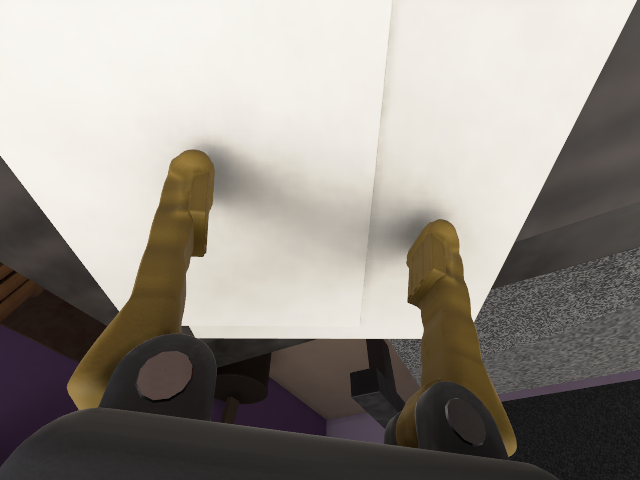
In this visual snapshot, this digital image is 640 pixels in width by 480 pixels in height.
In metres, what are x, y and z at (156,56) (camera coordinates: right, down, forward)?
(-0.062, -0.070, 0.105)

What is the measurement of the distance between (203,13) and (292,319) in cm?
17.7

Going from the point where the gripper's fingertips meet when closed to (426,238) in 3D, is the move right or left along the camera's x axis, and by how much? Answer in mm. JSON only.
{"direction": "right", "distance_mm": 49}

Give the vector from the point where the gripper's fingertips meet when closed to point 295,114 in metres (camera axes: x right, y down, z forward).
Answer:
(-0.011, -0.039, -0.019)

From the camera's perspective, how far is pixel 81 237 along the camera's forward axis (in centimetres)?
16.1

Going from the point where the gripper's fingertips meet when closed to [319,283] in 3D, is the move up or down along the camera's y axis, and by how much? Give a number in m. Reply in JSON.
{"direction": "down", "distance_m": 0.043}

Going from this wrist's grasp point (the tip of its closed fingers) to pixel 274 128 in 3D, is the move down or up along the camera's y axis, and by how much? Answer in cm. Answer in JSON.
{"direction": "up", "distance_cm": 3.5}

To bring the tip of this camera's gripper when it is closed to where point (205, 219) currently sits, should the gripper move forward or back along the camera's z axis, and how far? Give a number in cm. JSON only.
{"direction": "back", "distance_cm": 4.1}

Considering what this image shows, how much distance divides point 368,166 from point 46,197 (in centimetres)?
16.8

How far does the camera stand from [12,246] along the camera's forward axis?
0.569ft

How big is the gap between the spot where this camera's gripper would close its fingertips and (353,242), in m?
0.033

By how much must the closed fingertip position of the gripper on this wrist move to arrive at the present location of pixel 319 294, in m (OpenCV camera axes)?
(-0.001, 0.051, 0.051)

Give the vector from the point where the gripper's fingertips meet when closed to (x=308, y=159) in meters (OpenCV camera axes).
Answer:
(-0.006, -0.023, -0.007)

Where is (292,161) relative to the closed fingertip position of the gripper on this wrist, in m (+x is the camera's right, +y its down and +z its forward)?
(-0.013, -0.023, -0.006)

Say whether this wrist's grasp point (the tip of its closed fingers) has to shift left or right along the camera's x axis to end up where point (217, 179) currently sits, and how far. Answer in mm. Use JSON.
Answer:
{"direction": "left", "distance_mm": 51}

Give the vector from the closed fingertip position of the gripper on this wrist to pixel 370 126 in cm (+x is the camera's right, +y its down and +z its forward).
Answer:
(2.1, -3.5, -1.7)

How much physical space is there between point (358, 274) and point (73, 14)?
0.557ft

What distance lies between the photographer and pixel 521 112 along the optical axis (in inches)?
4.53

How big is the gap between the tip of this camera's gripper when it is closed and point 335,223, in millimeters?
18

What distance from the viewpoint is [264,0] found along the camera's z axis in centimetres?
9.4
